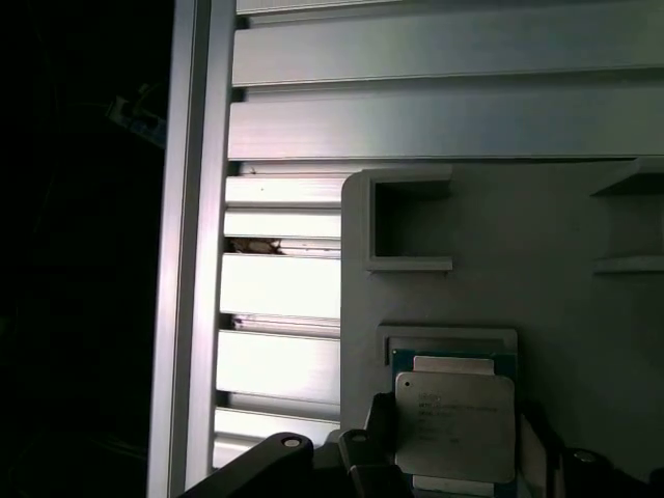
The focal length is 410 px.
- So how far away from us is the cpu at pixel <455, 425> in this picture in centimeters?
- 12.6 cm
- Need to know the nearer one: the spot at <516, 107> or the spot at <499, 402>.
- The spot at <499, 402>
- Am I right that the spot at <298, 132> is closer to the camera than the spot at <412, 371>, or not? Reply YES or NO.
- NO
